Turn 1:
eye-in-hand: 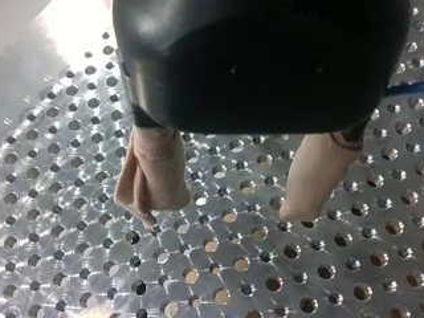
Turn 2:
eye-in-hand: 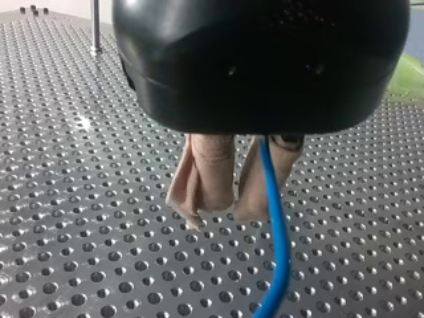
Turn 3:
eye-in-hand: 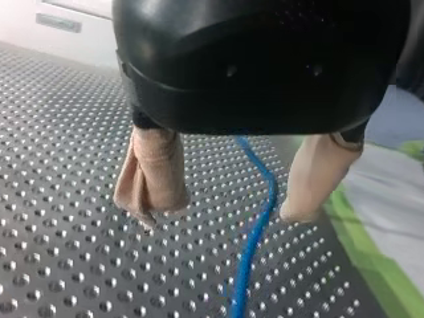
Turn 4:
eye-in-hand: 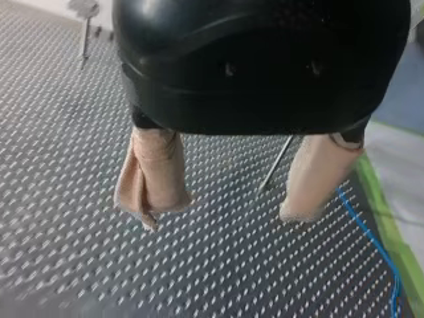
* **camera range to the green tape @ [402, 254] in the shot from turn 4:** 61.5cm.
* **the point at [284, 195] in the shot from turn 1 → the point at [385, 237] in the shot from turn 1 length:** 5.9cm.
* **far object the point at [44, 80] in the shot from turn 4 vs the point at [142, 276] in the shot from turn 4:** The point at [44, 80] in the shot from turn 4.
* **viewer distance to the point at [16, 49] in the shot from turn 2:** 60.6cm.
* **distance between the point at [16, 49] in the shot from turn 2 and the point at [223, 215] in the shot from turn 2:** 46.0cm.
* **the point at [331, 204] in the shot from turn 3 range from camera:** 45.7cm.
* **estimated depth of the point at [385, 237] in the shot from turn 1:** 21.6cm.
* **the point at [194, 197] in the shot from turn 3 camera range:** 37.8cm.
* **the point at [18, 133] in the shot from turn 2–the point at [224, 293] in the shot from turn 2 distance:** 26.6cm.
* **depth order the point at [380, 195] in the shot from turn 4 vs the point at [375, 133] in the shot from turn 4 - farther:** The point at [375, 133] in the shot from turn 4.
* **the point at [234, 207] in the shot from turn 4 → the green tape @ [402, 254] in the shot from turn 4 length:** 27.6cm.
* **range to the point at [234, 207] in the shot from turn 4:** 57.3cm.
